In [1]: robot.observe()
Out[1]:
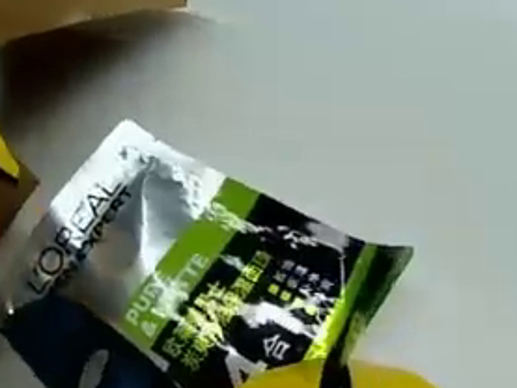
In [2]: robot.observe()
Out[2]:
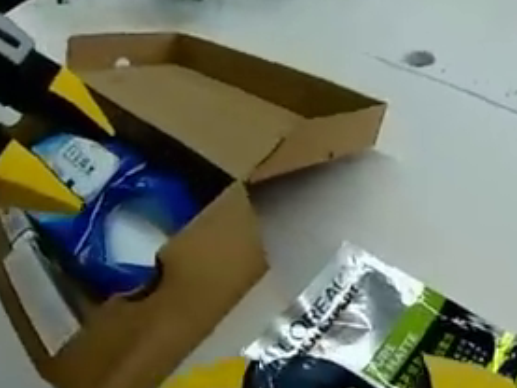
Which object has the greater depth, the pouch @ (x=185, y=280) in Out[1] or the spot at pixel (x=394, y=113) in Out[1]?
The spot at pixel (x=394, y=113) in Out[1].
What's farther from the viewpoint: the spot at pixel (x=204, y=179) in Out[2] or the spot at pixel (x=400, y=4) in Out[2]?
The spot at pixel (x=400, y=4) in Out[2].
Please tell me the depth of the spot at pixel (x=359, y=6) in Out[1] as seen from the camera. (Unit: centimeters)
22.3 cm.
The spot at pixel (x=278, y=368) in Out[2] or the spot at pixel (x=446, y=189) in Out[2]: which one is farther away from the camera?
The spot at pixel (x=446, y=189) in Out[2].
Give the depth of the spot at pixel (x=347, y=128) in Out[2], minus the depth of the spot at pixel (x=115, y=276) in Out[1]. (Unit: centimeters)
12.0 cm.
